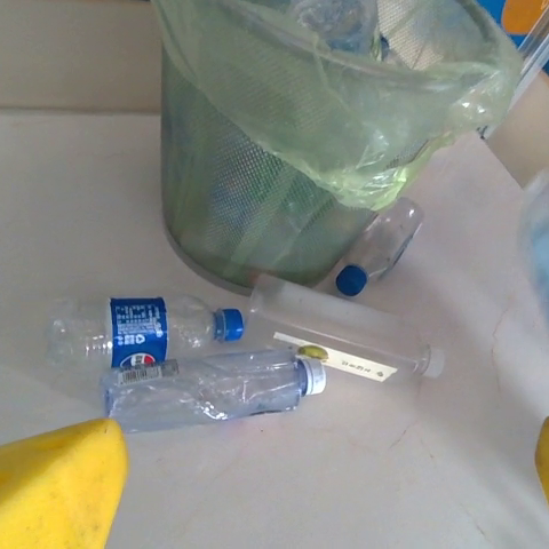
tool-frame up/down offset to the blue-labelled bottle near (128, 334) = down: 12.3 cm
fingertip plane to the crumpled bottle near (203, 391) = 20.7 cm
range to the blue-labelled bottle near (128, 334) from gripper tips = 30.0 cm
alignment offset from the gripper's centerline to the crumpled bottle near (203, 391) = left: 9.7 cm; down: 16.3 cm
